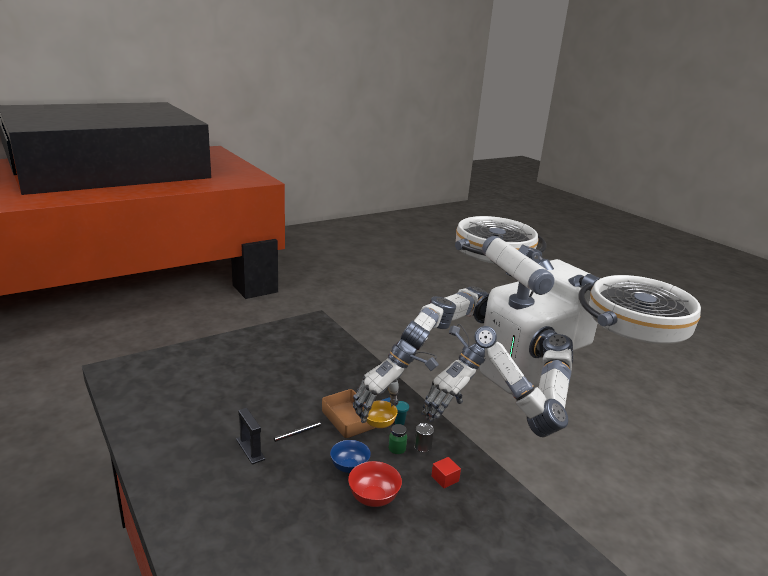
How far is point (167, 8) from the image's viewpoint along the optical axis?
15.747 ft

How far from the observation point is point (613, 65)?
7.29 meters

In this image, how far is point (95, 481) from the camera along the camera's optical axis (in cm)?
278.4

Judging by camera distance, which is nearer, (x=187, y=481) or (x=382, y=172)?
(x=187, y=481)

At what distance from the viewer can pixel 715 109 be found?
20.946 ft

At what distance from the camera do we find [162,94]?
16.505ft

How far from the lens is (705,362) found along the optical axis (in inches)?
164.47

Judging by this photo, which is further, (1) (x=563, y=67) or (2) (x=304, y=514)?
(1) (x=563, y=67)

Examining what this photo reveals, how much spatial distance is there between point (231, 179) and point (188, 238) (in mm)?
591

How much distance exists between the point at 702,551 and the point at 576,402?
112.2cm

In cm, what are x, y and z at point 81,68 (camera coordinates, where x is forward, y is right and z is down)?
(462.8, -238.5, -173.1)

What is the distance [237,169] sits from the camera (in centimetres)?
473.9

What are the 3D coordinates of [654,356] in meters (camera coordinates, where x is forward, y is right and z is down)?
(4.207, 1.939, 0.491)

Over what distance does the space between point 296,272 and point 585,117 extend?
4.82m

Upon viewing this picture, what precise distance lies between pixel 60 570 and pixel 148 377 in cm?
94.4

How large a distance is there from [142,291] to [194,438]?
3085 millimetres

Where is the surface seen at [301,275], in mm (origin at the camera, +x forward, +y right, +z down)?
(5078, -714, -108)

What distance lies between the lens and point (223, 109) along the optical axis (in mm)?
5367

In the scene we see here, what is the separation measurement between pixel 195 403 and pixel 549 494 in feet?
5.99

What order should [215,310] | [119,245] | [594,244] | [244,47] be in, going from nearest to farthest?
[119,245], [215,310], [244,47], [594,244]

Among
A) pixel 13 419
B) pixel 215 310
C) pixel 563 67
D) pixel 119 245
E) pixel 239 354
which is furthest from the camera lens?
pixel 563 67

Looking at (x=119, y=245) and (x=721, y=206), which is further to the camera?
(x=721, y=206)

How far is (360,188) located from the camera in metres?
6.54
